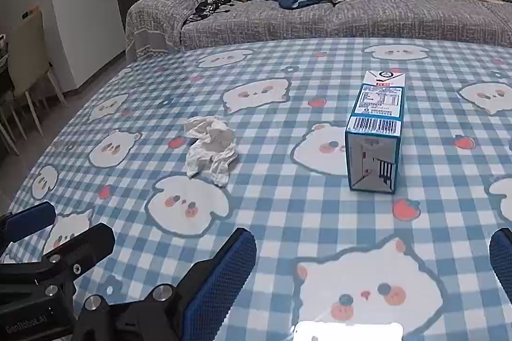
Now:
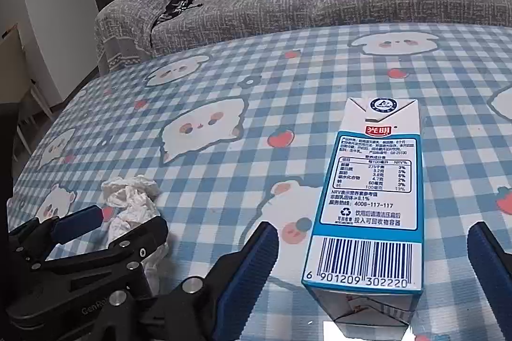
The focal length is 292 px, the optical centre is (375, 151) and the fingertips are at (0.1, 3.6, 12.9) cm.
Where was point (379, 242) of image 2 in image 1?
[382, 119]
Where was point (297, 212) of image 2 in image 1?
[329, 138]
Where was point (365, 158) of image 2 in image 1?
[376, 93]
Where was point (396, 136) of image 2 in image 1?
[392, 86]
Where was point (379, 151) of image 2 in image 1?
[383, 91]
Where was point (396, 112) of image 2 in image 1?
[393, 78]
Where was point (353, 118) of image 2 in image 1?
[369, 79]
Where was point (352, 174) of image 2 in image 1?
[369, 98]
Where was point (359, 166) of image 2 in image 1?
[373, 95]
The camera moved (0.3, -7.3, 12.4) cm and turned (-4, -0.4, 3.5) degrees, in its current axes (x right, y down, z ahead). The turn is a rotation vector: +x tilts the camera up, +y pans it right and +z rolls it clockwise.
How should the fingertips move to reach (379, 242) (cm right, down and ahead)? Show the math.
Match in image 1: (382, 119)
Lens distortion: small
Without the rotation = (382, 119) rotated by (4, 0.4, -3.5) degrees = (382, 98)
Parallax in y = 98 - 242 = -144 px
Pixels from centre = 98 - 151 = -53 px
Depth = (focal length * move down - pixels from centre * move ahead) / parallax = (292 * (-7.3) - (-53) * 12.4) / (-144) = (-2131.6 - (-657.2)) / (-144) = -1474.4 / (-144) = 10.2 cm
Right of the camera = (x - centre x) * depth / focal length = (379 - 375) * 10.2 / 292 = 0.1 cm
Down from the camera = (y - centre y) * depth / focal length = (242 - 151) * 10.2 / 292 = 3.2 cm
From the fingertips = (right, down, depth) - fingertips = (0.1, 3.2, 10.2) - (0.1, 3.6, 12.9) = (0.0, -0.4, -2.7) cm
Between the fingers? maybe
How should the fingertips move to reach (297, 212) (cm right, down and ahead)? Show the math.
Match in image 1: (329, 138)
Lens distortion: small
Without the rotation = (329, 138) rotated by (4, 0.4, -3.5) degrees = (330, 120)
Parallax in y = 120 - 212 = -92 px
Pixels from centre = 120 - 151 = -31 px
Depth = (focal length * move down - pixels from centre * move ahead) / parallax = (292 * (-7.3) - (-31) * 12.4) / (-92) = (-2131.6 - (-384.4)) / (-92) = -1747.2 / (-92) = 19.0 cm
Right of the camera ≈ -5.3 cm
Down from the camera ≈ 4.1 cm
From the fingertips = (right, down, depth) - fingertips = (-5.3, 4.1, 19.0) - (0.1, 3.6, 12.9) = (-5.4, 0.5, 6.1) cm
Between the fingers? no
